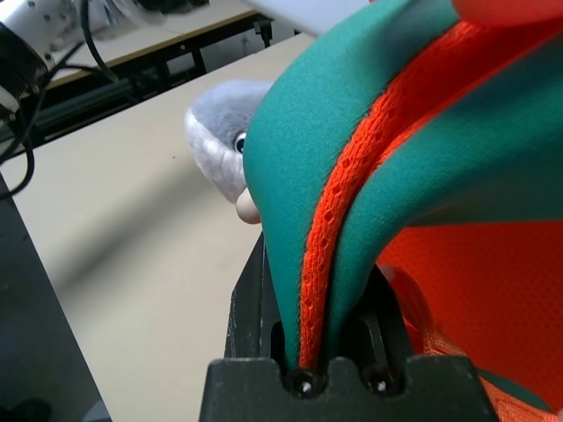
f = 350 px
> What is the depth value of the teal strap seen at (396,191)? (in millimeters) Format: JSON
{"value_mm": 59}
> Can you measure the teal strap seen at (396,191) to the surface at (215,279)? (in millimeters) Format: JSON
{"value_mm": 281}
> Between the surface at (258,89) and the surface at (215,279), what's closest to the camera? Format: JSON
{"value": "surface at (258,89)"}
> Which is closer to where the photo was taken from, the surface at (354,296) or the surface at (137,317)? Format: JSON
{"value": "surface at (354,296)"}
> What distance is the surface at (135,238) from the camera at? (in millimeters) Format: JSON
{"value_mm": 384}
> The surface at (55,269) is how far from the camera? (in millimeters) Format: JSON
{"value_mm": 366}
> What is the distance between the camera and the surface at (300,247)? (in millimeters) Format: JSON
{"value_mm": 66}
